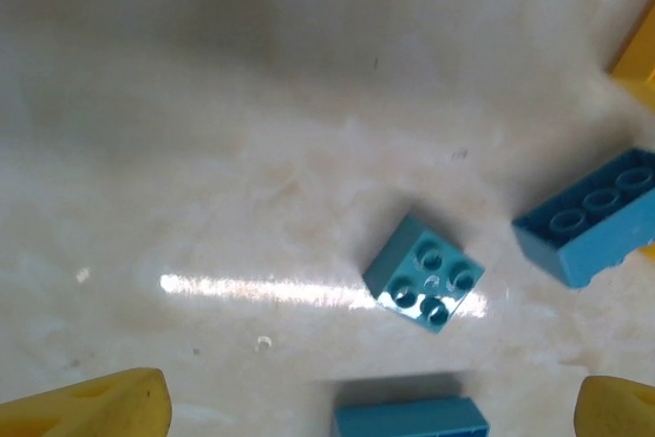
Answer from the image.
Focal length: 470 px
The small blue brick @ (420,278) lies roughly 8 cm from the fingertips.
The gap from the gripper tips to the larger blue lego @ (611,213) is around 13 cm.
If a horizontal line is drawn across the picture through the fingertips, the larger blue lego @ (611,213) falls above it.
